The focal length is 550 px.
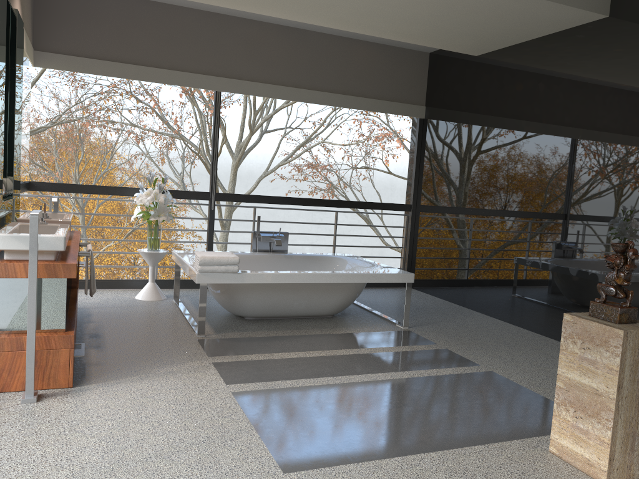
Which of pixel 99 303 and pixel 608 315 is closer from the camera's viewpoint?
pixel 608 315

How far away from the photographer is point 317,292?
491 cm

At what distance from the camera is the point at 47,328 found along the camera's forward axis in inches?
122

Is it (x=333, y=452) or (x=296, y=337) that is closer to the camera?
(x=333, y=452)

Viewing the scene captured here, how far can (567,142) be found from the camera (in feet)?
16.1

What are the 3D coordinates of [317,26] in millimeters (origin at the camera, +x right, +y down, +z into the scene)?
(-24, -2312, 6163)

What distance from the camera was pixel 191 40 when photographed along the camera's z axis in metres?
5.84

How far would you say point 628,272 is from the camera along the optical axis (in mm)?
2517

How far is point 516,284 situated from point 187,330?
3.17 meters

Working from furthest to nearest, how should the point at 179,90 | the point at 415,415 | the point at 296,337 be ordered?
the point at 179,90 → the point at 296,337 → the point at 415,415

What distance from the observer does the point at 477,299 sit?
597 cm

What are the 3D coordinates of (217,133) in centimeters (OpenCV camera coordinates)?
(-112, -110, 605)

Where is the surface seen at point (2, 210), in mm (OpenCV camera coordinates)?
(-2075, -154, 3625)

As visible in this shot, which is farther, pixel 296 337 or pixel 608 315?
pixel 296 337

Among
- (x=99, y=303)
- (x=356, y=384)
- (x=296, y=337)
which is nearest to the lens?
(x=356, y=384)

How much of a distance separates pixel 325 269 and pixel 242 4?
2680 millimetres

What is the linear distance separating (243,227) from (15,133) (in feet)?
13.1

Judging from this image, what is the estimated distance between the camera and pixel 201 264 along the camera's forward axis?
423cm

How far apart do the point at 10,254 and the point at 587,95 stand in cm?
452

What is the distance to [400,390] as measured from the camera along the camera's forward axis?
3.44 meters

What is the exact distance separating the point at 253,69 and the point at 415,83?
2105 millimetres

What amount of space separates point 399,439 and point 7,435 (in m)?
1.83

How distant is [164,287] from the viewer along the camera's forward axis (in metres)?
6.03
